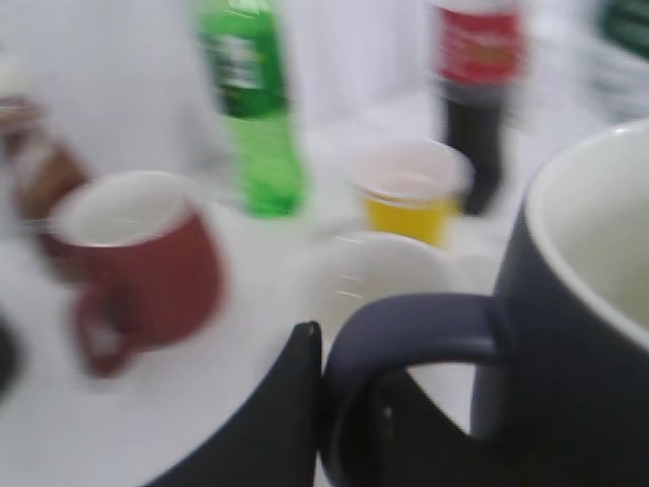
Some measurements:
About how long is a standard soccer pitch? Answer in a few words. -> Roughly 105 metres.
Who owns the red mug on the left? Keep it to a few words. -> Can't tell from the photo.
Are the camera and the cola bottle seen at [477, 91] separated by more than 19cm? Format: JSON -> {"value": true}
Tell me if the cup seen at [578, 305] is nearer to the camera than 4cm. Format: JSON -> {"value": false}
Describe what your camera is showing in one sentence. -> A dark mug with its handle near the gripper is in the foreground, with a blurry red mug, other cups and several drink bottles behind it on a white surface.
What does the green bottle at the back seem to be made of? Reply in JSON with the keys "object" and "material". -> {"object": "green bottle", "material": "plastic"}
